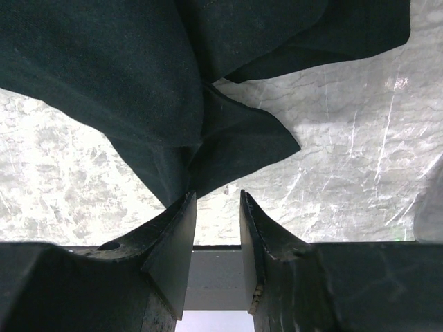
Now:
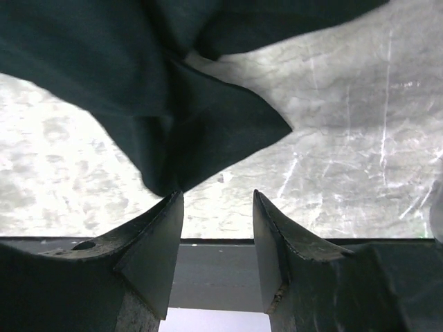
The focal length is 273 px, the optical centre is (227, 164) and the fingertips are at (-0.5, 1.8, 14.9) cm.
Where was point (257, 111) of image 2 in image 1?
[271, 130]
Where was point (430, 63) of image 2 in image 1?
[428, 96]
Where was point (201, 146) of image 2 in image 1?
[212, 161]
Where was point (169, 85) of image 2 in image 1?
[204, 113]
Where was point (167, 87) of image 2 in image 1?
[203, 116]
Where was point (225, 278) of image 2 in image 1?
[219, 281]
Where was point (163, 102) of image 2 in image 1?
[199, 131]
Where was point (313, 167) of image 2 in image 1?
[315, 181]
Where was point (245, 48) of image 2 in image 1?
[270, 74]
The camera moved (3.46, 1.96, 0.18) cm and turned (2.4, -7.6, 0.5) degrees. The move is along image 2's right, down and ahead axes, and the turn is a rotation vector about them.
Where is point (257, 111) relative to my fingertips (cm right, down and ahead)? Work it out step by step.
In image 1: (271, 130)
Lens distortion: small
Corrected for the turn = (271, 130) rotated by (-2.4, 7.6, -0.5) degrees = (309, 140)
Disparity in x = 309 - 257 = 52 px
Pixels from centre = 309 - 227 = 82 px
Depth = (focal length * move right - pixels from centre * move ahead) / disparity = (273 * 3.46 - 82 * 0.18) / 52 = (944.58 - 14.76) / 52 = 929.82 / 52 = 17.9 cm
Right of the camera = (x - centre x) * depth / focal length = (257 - 227) * 17.9 / 273 = 2.0 cm
Down from the camera = (y - centre y) * depth / focal length = (111 - 164) * 17.9 / 273 = -3.5 cm
Offset = (right, down, depth) - fingertips = (2.0, -3.5, 17.9) - (-0.5, 1.8, 14.9) = (2.5, -5.3, 3.0) cm
Is that point where the fingertips would close? no
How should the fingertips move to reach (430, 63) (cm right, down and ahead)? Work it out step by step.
In image 1: (428, 96)
Lens distortion: small
Corrected for the turn = (428, 96) rotated by (-2.4, 7.6, -0.5) degrees = (487, 99)
Disparity in x = 487 - 430 = 57 px
Pixels from centre = 487 - 227 = 260 px
Depth = (focal length * move right - pixels from centre * move ahead) / disparity = (273 * 3.46 - 260 * 0.18) / 57 = (944.58 - 46.8) / 57 = 897.78 / 57 = 15.8 cm
Right of the camera: about 11.9 cm
Down from the camera: about -5.9 cm
Offset = (right, down, depth) - fingertips = (11.9, -5.9, 15.8) - (-0.5, 1.8, 14.9) = (12.4, -7.7, 0.9) cm
Is that point where the fingertips would close? no
